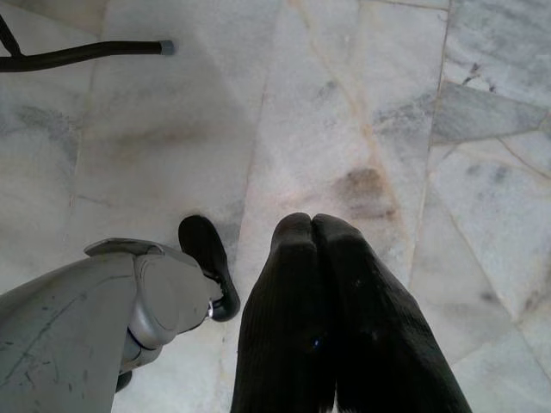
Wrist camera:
In camera coordinates, pixel (392, 70) has a depth of 67cm.
In camera coordinates, pixel (426, 18) has a depth of 67cm.
In camera coordinates, pixel (71, 90) has a depth of 66cm.
In camera coordinates, pixel (464, 77) has a depth of 67cm.
In camera coordinates, pixel (381, 202) has a depth of 66cm.
In camera coordinates, pixel (370, 225) has a depth of 66cm.
